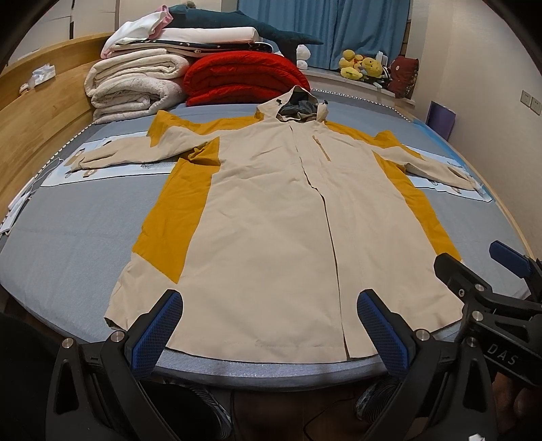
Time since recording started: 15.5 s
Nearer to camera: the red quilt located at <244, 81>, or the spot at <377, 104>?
The red quilt located at <244, 81>.
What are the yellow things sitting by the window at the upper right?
They look like yellow stuffed toys.
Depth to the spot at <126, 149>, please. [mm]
About 498 mm.
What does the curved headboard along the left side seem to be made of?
Wood
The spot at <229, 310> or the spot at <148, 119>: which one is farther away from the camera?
The spot at <148, 119>.
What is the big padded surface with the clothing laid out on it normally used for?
Sleeping on
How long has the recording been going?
15.5 s
